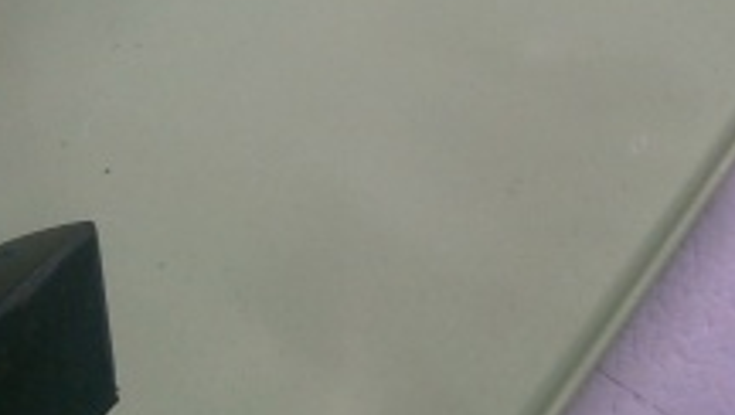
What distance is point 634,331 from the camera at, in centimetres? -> ~18.1 centimetres
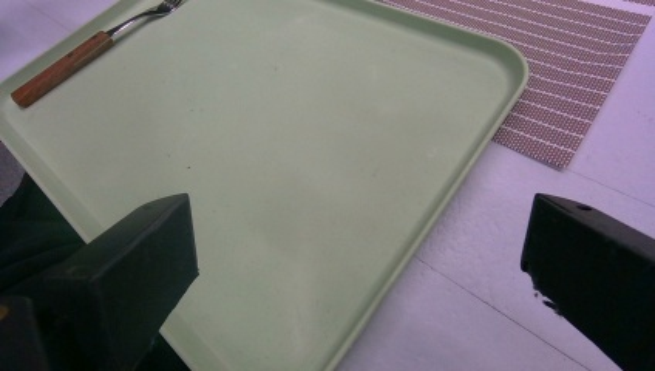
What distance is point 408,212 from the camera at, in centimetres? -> ~18.9 centimetres
